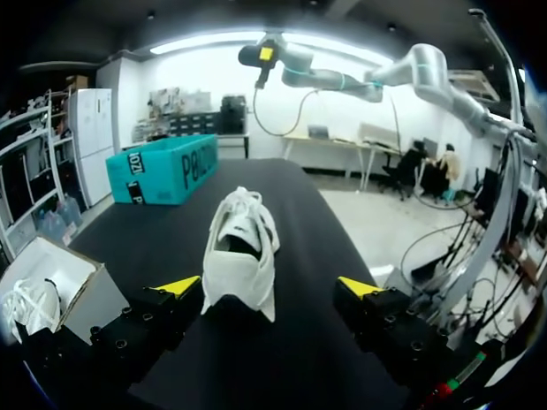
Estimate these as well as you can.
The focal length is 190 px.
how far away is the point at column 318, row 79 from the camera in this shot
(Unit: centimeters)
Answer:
58.6 cm or so.
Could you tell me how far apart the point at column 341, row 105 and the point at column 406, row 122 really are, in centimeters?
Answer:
Best guess: 159.9 cm.
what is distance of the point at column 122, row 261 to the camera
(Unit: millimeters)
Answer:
Approximately 258 mm.
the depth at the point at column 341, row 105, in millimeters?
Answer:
The point at column 341, row 105 sits about 2857 mm away.
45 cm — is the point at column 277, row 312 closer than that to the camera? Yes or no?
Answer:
Yes.
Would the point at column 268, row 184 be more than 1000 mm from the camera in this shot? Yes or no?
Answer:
No.
